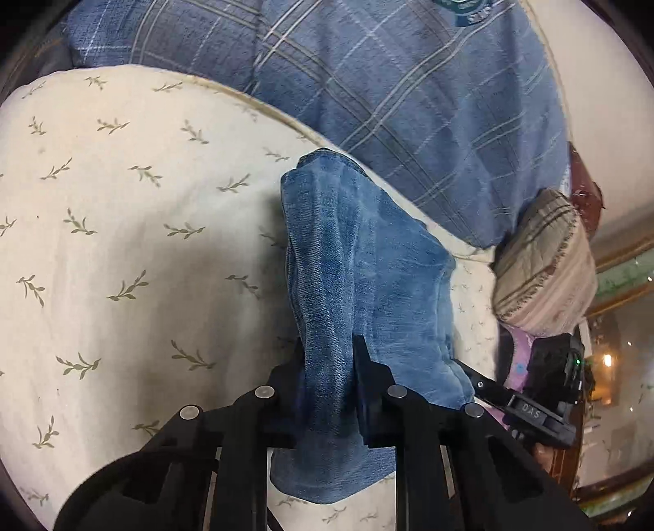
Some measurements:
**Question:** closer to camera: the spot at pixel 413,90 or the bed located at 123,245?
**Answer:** The bed located at 123,245

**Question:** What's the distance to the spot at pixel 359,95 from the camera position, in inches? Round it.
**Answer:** 9 inches

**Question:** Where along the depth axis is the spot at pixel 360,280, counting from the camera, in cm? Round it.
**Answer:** 14 centimetres

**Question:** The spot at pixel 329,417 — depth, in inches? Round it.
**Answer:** 4 inches

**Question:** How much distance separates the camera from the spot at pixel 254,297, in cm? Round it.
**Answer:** 17 centimetres

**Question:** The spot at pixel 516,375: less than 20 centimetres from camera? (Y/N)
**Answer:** N

